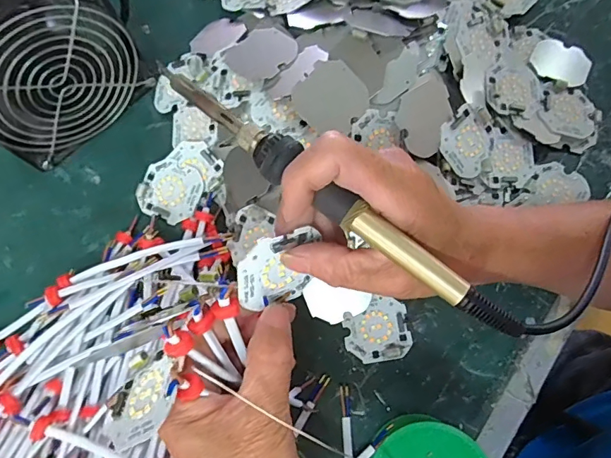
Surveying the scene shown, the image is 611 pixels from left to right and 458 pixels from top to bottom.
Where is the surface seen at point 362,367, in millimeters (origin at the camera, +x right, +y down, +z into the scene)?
(41, 98, 316)

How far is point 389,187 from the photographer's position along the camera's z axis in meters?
0.20

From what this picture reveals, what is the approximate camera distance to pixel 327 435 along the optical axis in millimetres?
304

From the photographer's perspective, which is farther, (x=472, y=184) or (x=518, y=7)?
(x=518, y=7)

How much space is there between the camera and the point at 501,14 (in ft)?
1.24

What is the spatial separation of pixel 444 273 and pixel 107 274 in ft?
0.80

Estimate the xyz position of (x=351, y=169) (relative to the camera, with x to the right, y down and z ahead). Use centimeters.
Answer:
(2.0, -2.5, 19.1)

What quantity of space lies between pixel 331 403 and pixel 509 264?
0.15 m

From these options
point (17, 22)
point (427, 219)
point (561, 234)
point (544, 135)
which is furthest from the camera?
point (544, 135)

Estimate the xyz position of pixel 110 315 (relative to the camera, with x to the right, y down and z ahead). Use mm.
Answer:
(-133, 60, 324)

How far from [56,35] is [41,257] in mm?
160

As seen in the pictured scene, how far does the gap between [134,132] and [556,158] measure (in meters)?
0.34

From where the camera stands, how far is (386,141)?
32.2 cm

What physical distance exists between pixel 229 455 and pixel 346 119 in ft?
0.71

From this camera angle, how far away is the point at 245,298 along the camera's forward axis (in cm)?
23.5

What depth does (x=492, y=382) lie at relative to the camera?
304 mm

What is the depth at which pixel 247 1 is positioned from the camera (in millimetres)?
400

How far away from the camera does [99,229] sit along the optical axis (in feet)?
1.20

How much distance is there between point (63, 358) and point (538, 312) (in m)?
0.33

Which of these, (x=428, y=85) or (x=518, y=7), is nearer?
(x=428, y=85)

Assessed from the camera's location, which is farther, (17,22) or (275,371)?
(17,22)

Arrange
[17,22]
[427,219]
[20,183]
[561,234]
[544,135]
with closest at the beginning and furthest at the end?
[427,219] < [561,234] < [17,22] < [544,135] < [20,183]

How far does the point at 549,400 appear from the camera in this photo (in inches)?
15.89
